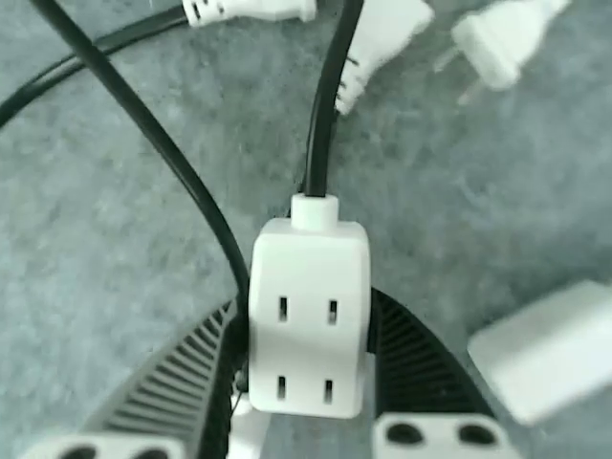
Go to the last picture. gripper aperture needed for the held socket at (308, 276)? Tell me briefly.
roughly 3 cm
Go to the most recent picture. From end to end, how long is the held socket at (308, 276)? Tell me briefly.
6 cm or so.
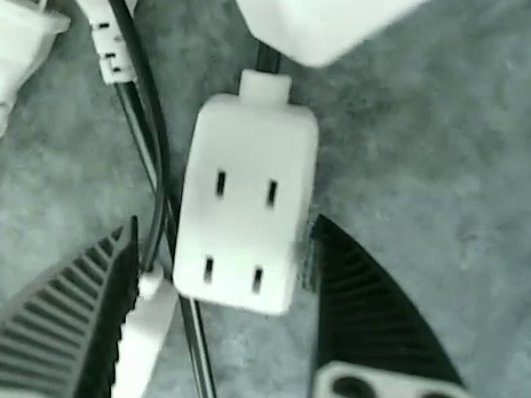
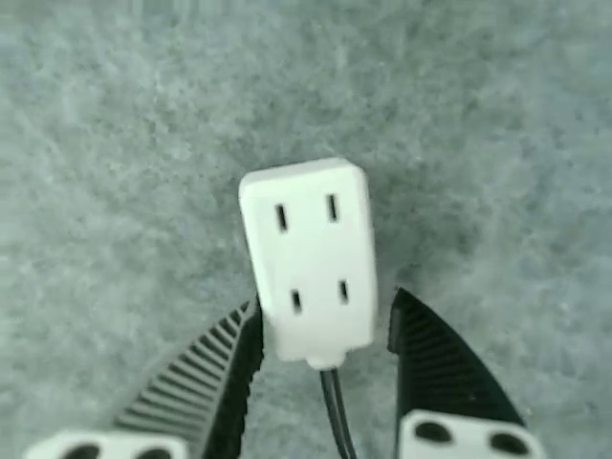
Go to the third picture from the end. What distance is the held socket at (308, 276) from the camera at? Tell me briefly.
I'd say 11 cm.
